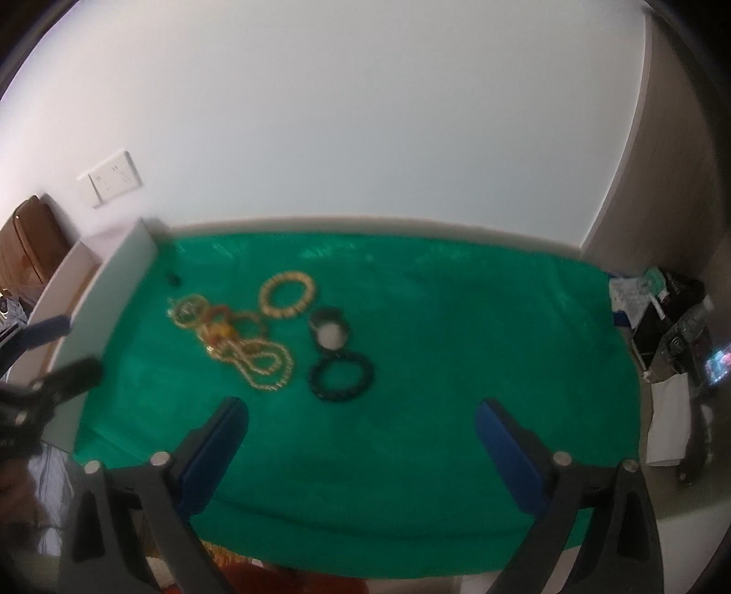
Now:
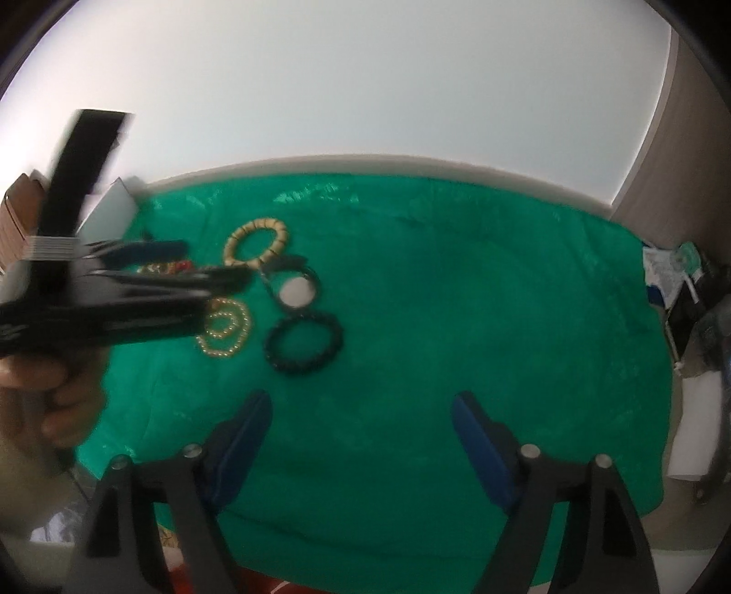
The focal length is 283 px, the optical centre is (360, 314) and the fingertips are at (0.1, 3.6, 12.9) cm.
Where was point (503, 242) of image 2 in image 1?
[491, 288]
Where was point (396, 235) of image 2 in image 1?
[406, 287]
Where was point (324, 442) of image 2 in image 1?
[364, 454]
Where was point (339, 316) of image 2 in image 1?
[369, 356]
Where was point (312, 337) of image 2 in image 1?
[348, 373]
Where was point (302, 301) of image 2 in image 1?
[337, 344]
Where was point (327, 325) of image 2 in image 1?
[359, 363]
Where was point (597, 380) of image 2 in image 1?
[572, 392]
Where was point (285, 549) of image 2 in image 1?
[334, 545]
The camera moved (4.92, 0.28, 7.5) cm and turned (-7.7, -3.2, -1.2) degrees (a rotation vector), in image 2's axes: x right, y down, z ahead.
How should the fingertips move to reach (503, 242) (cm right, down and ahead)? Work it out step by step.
Match in image 1: (491, 288)
Lens distortion: too large to triangulate
Estimated depth ≈ 29.8 cm
Right of the camera ≈ 17.1 cm
Down from the camera ≈ -8.6 cm
From the fingertips = (right, down, depth) - fingertips = (17.1, -8.6, 29.8) - (0.1, 3.6, 12.9) = (17.0, -12.2, 16.9) cm
Between the fingers? no
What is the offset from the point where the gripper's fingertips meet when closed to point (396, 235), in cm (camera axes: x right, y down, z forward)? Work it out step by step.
Match in image 1: (406, 287)
Lens distortion: small
Without the rotation = (406, 287) rotated by (7.7, 3.2, 1.2) degrees = (425, 249)
Disparity in x = 425 - 396 = 29 px
Pixels from centre = 425 - 360 = 65 px
Depth = (focal length · move right - pixels from centre · move ahead) / disparity = (283 · 4.92 - 65 · 7.5) / 29 = (1392.36 - 487.5) / 29 = 904.86 / 29 = 31.2 cm
Right of the camera ≈ 4.1 cm
Down from the camera ≈ -9.1 cm
From the fingertips = (right, down, depth) - fingertips = (4.1, -9.1, 31.2) - (0.1, 3.6, 12.9) = (4.0, -12.7, 18.3) cm
Between the fingers? no
